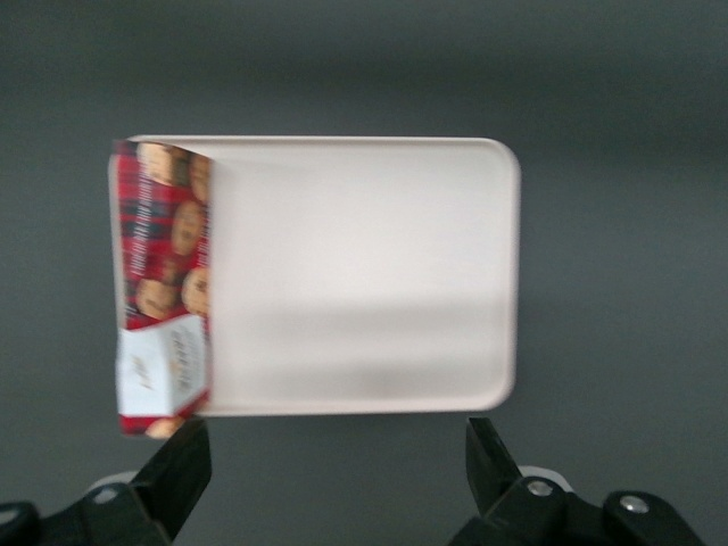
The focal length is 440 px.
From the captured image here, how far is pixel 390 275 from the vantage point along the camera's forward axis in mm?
428

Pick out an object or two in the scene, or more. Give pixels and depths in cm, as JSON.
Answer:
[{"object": "tray", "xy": [364, 273], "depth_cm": 42.7}, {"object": "box", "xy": [163, 279], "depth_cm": 36.9}]

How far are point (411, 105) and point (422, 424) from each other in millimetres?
312

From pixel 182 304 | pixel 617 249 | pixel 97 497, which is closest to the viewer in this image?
pixel 97 497

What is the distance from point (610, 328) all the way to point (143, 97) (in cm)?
50.2

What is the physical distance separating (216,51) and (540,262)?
1.202 feet

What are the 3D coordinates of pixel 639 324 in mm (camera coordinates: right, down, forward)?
(274, 46, 440)

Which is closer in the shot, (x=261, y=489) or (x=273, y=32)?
(x=273, y=32)

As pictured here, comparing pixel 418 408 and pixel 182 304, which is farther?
pixel 418 408

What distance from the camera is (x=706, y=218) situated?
1.418ft

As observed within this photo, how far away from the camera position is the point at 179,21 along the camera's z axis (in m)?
0.40

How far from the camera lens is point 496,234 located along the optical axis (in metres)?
0.43

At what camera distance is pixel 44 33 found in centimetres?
40.2

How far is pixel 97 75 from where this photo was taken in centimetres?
40.5

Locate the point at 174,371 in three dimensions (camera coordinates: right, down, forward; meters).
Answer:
(-0.165, 0.079, 0.377)

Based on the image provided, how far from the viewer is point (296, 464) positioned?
0.44m

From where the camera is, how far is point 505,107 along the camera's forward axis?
417mm

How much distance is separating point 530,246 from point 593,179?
0.289 ft
